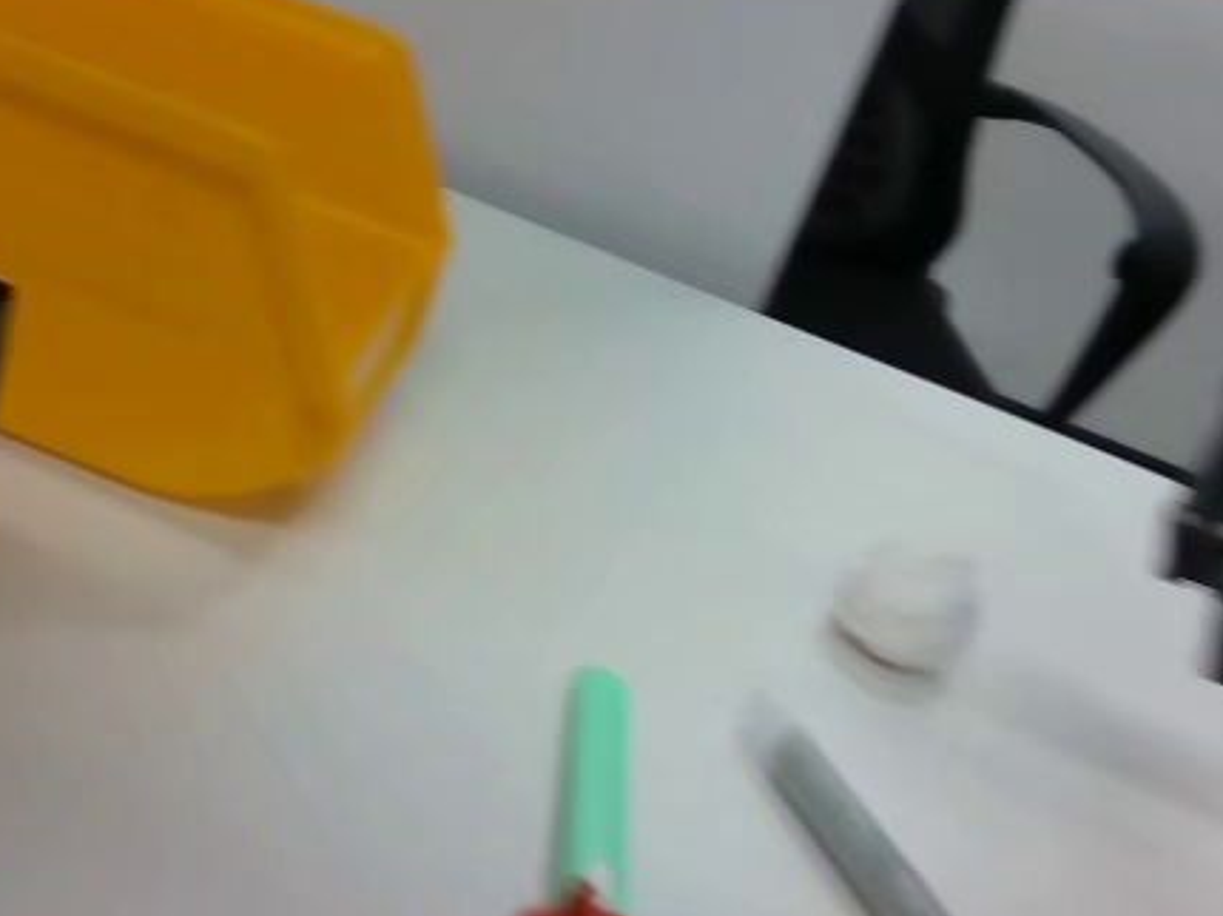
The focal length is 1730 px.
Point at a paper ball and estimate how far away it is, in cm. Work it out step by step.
Location: (905, 607)
Endpoints: (894, 671), (914, 550)
Apparent size = sqrt((914 - 894)^2 + (671 - 550)^2) = 123 px
True size: about 3.8 cm
Depth = focal length * true size / apparent size = 1730 * 3.8 / 123 = 53.4 cm
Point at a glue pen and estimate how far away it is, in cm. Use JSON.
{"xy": [891, 900], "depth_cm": 42.1}
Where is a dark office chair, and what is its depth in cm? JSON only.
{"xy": [905, 152], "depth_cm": 177.1}
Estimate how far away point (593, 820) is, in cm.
41.0
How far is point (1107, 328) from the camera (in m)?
1.475
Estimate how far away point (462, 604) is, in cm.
49.9
